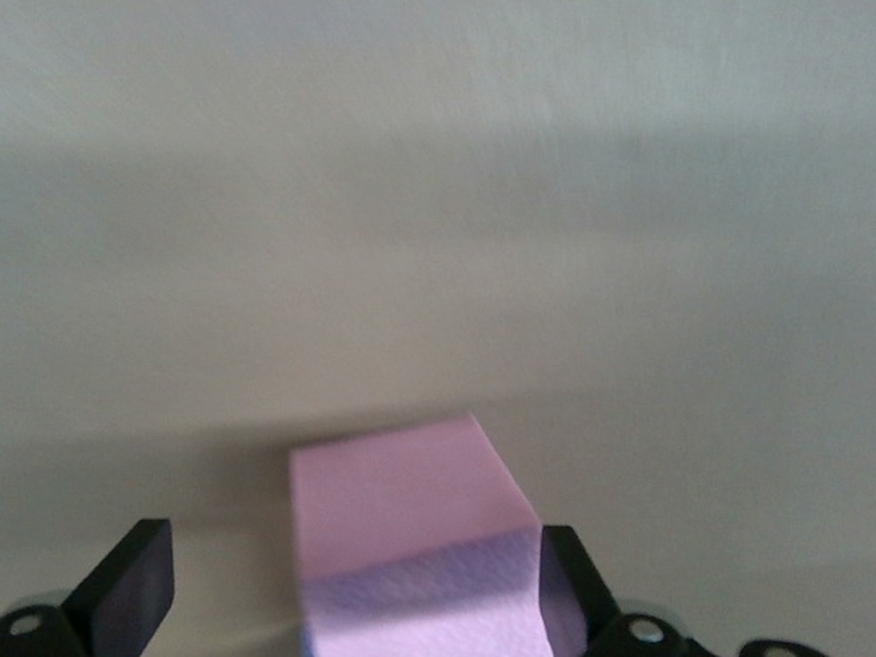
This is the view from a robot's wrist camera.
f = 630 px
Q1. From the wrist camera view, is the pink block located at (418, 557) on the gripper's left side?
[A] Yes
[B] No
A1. B

